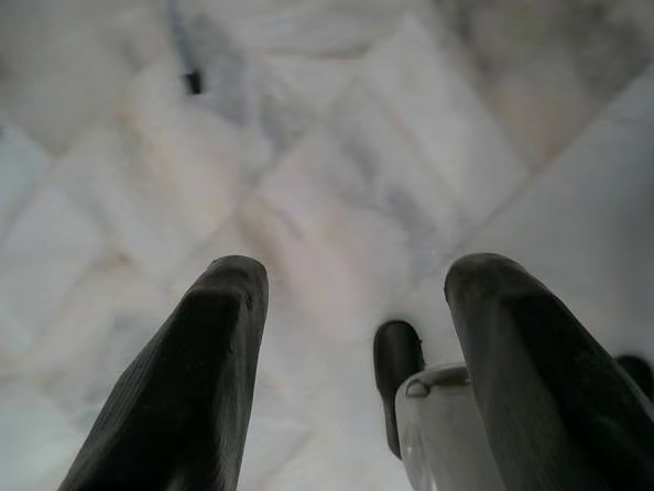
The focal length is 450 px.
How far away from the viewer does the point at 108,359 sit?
68.7 centimetres

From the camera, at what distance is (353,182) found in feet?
2.174

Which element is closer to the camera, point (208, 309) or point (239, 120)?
point (208, 309)

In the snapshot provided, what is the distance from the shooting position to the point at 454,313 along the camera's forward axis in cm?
10.1

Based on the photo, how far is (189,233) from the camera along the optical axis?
68.2 cm

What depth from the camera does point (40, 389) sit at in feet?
2.313

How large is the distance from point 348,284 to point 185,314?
591mm

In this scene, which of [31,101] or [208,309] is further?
[31,101]

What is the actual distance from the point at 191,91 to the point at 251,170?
0.169 m

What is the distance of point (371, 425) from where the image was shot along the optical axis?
2.100ft

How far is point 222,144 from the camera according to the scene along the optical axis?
686 millimetres

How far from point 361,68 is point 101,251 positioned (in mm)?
489

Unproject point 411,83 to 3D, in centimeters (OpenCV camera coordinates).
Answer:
(12.5, -24.1, 66.6)

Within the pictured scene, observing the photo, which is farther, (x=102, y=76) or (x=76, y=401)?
(x=102, y=76)

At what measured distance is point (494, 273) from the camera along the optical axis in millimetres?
88

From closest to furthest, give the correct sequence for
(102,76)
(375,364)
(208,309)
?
1. (208,309)
2. (375,364)
3. (102,76)

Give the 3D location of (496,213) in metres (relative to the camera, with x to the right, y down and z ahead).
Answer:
(0.243, -0.047, 0.646)

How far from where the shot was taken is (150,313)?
681 millimetres

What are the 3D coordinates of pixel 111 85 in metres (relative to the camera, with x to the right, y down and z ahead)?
(-0.381, -0.284, 0.798)

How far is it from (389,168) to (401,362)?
0.903 feet

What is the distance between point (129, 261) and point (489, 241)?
0.539 metres

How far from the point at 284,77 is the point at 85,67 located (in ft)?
1.352

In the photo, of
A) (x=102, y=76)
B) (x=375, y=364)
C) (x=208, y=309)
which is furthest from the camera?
(x=102, y=76)
